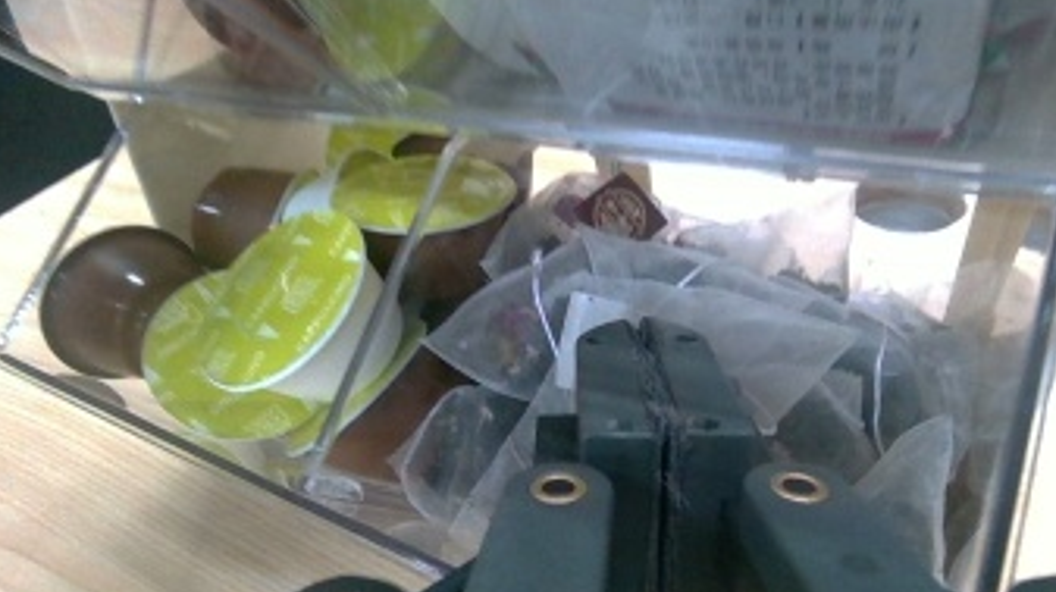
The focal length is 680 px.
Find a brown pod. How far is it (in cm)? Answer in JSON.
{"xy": [130, 267], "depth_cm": 21.0}
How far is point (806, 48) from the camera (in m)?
0.093
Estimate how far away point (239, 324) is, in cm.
17.3
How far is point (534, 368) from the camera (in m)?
0.173
